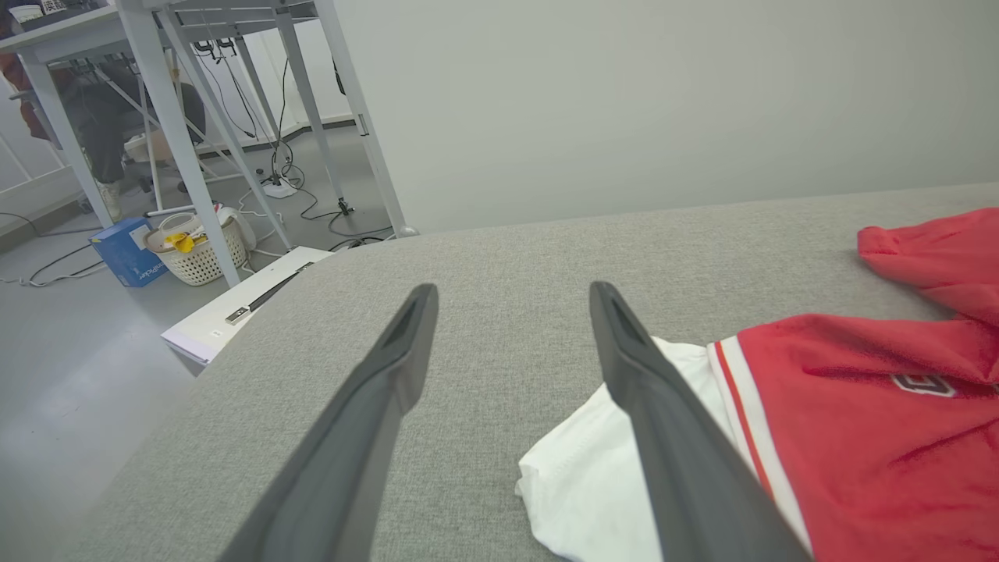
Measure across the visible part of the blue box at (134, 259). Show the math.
True size ~ 19.4 cm
Edges: (115, 224), (147, 282)
Apparent size = sqrt((147 - 115)**2 + (282 - 224)**2) = 66 px
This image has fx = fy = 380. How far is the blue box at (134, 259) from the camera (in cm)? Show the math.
Distance from the camera = focal length * true size / apparent size = 380 * 19.4 / 66 = 111.7 cm
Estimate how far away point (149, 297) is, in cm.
111.4
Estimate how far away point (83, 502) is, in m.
0.587
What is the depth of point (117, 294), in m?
1.157
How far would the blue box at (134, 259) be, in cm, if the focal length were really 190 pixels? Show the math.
Distance from the camera = focal length * true size / apparent size = 190 * 19.4 / 66 = 55.8 cm
